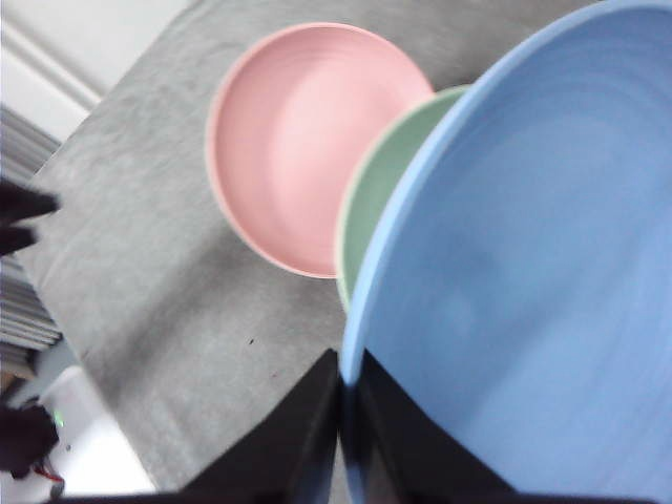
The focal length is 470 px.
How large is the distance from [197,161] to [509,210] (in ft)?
1.648

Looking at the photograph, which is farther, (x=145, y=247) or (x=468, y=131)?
(x=145, y=247)

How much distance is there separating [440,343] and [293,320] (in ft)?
1.008

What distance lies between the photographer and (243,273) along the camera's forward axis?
489mm

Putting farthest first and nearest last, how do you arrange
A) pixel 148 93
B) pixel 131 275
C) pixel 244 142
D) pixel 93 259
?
pixel 148 93
pixel 93 259
pixel 131 275
pixel 244 142

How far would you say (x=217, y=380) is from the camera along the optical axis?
0.450 m

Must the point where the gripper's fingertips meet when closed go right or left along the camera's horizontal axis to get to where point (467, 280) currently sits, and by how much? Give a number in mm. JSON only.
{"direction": "right", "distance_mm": 38}

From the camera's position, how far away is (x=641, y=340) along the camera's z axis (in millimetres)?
183

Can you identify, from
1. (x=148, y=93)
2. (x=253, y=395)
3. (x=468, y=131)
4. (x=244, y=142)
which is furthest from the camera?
(x=148, y=93)

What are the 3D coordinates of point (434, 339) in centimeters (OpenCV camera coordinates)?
(2.8, 2.8, 14.8)

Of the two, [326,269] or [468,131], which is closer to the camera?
[468,131]

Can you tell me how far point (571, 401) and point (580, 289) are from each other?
0.043 meters

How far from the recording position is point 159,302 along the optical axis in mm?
518

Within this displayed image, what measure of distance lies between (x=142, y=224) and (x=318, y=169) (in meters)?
0.288

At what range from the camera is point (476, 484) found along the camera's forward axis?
6.7cm

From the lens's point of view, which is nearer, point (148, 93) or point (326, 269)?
point (326, 269)

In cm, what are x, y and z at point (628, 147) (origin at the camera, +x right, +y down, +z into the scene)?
(9.5, -3.5, 15.9)

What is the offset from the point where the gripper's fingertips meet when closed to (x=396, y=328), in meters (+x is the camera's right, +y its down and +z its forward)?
(0.014, -0.007, 0.012)

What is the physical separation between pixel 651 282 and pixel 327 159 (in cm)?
27.3

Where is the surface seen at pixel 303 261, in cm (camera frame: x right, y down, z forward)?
(-3.3, 0.9, 38.8)

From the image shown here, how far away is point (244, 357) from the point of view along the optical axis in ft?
1.475

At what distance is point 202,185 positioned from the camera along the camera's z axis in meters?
0.564

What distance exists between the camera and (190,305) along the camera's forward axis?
0.500m

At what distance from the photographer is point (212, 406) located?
442 mm

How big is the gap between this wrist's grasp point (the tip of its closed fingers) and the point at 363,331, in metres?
0.026

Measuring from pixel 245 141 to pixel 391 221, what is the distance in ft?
1.000

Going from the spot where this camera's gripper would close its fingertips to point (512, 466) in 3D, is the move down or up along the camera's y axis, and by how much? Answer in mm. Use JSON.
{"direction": "down", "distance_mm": 46}
